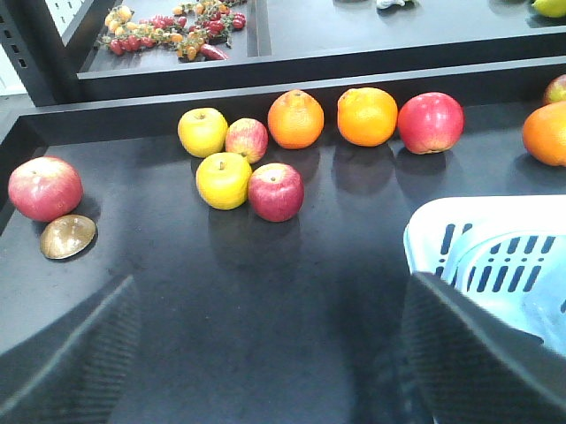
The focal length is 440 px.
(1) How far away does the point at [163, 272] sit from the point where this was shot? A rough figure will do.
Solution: About 56 centimetres
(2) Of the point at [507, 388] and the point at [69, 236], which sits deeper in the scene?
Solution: The point at [69, 236]
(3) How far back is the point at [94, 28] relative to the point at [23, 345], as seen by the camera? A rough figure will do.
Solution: About 97 centimetres
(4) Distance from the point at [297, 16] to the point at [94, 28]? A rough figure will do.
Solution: About 49 centimetres
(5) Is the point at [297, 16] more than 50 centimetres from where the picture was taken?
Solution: Yes
